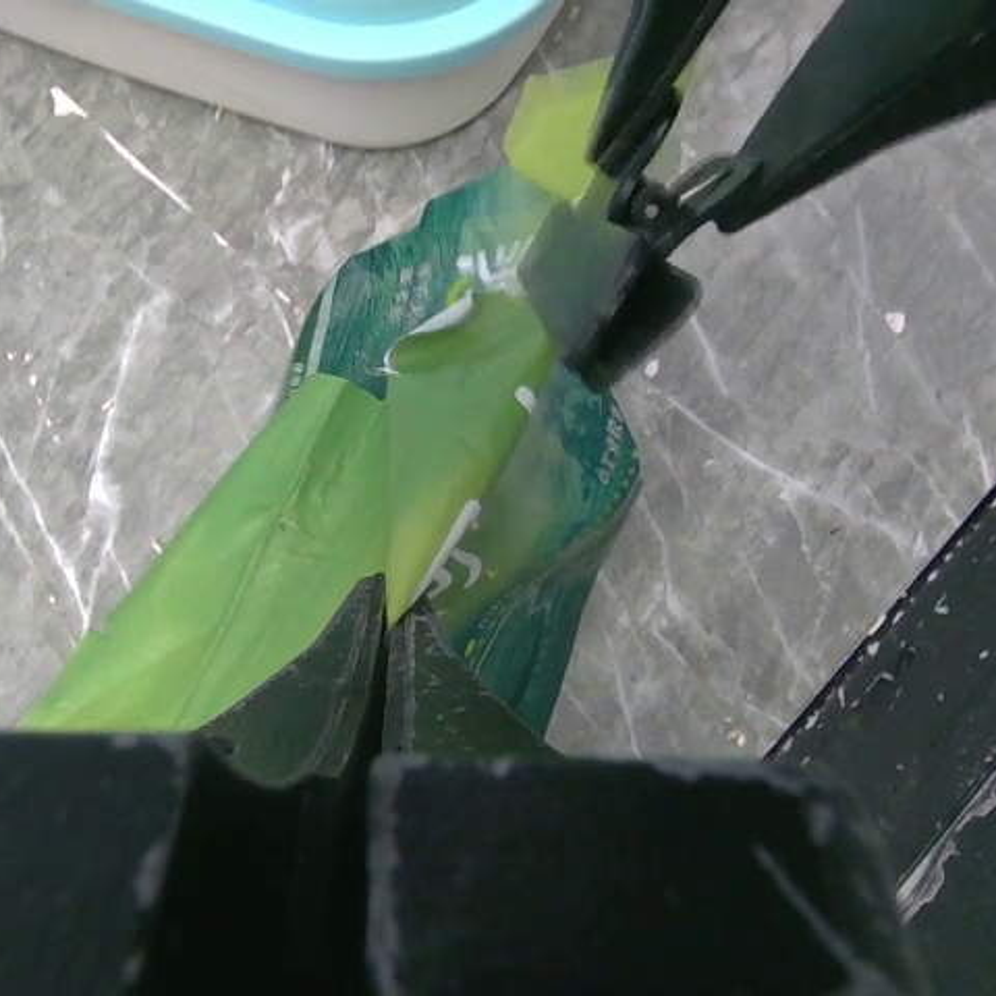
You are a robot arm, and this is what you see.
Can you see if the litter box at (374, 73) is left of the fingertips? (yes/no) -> Yes
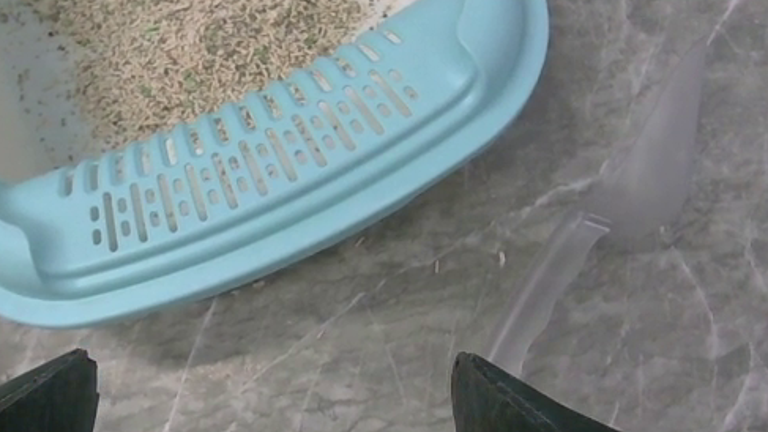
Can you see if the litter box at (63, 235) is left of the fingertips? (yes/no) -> Yes
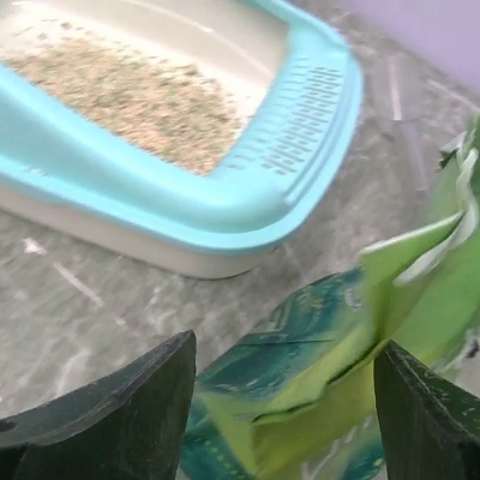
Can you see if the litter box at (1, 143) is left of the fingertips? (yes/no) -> Yes
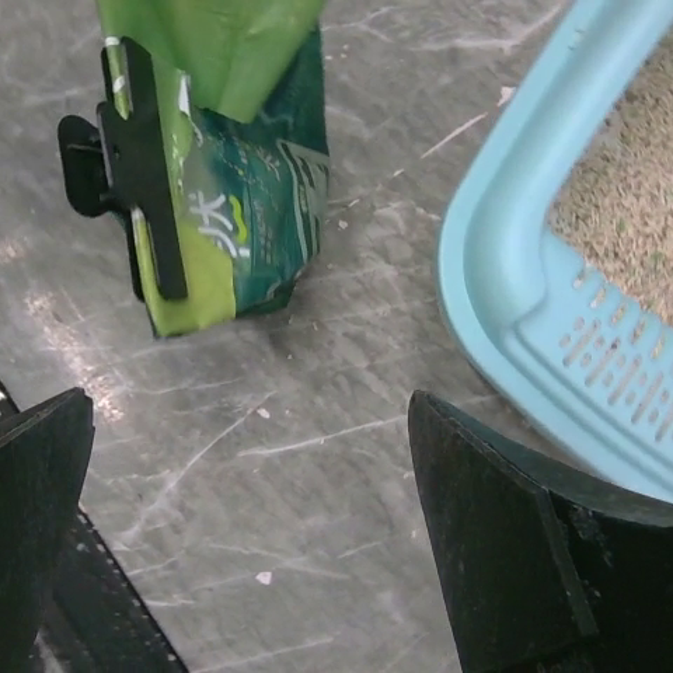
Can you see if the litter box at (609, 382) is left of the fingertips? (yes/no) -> No
